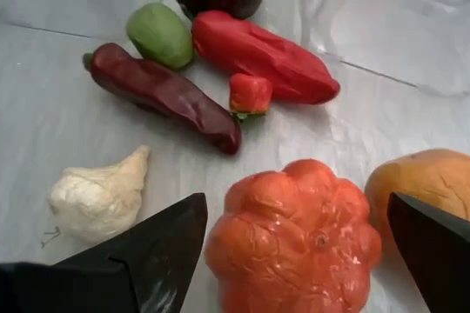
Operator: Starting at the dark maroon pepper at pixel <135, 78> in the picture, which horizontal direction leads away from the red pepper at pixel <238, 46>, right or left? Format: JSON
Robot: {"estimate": "left"}
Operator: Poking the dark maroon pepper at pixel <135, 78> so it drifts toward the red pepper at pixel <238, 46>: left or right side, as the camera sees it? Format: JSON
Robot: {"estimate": "left"}
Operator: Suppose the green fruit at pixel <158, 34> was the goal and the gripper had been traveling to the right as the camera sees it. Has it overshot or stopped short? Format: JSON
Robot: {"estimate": "overshot"}
